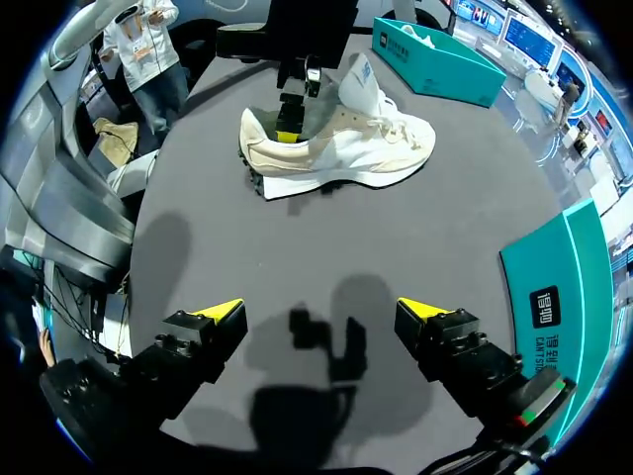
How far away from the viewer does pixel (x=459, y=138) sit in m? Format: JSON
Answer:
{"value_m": 0.342}
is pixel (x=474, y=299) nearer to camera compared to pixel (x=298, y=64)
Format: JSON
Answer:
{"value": false}
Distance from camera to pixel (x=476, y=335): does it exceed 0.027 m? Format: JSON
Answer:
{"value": true}
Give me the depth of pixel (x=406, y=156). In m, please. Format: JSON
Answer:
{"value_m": 0.258}
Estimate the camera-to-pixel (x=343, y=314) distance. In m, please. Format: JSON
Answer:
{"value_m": 0.226}
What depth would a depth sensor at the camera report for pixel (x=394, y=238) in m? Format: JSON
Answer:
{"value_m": 0.260}
